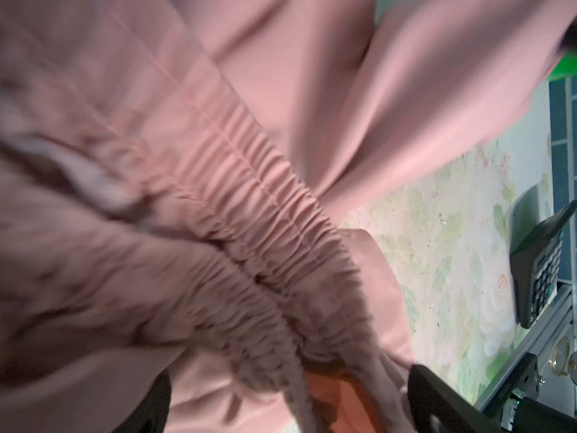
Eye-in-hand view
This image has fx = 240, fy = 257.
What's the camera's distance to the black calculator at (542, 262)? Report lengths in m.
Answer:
0.320
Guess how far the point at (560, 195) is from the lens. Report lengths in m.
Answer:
0.426
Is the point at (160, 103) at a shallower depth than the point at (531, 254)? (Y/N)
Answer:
Y.
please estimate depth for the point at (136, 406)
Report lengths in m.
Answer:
0.069
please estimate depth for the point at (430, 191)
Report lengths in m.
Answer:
0.239
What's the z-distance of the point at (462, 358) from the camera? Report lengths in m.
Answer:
0.275
